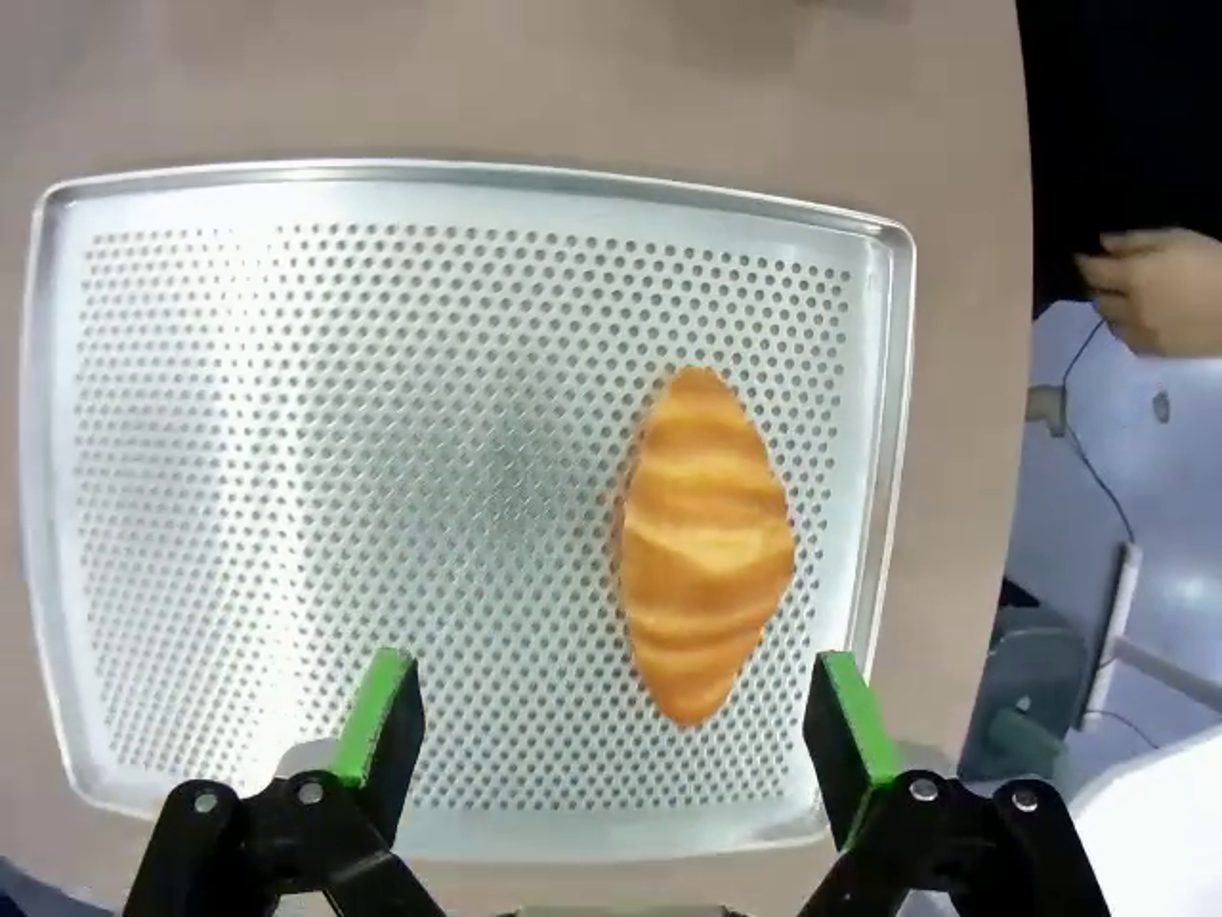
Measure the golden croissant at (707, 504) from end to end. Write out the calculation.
True size ≈ 14.1 cm
Edge pixels: (707, 369), (707, 717)
Apparent size = 717 - 369 = 348 px
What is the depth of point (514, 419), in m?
0.28
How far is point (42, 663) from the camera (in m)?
0.25
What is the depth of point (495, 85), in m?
0.26
